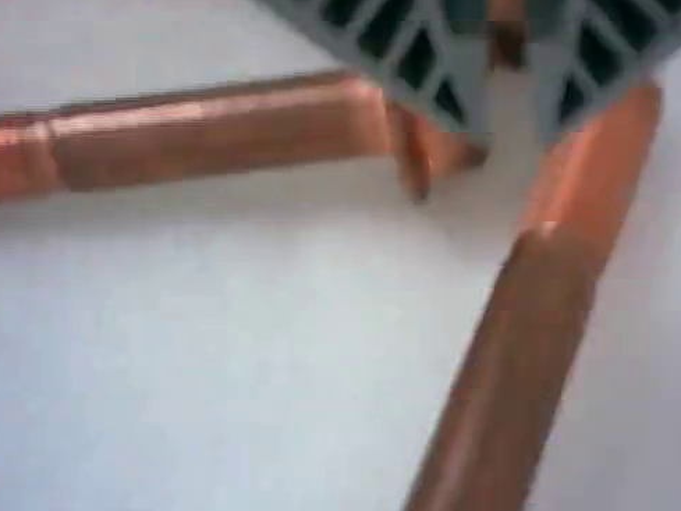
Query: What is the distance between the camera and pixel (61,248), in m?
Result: The camera is 0.157 metres from pixel (61,248).
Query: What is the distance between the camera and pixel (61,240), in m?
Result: The camera is 0.156 metres from pixel (61,240).
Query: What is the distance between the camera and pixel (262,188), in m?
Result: The camera is 0.154 metres from pixel (262,188).
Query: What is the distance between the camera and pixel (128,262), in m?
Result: The camera is 0.161 metres from pixel (128,262).
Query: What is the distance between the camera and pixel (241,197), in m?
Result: The camera is 0.155 metres from pixel (241,197).
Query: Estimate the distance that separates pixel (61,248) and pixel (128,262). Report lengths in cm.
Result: That's roughly 1.7 centimetres.
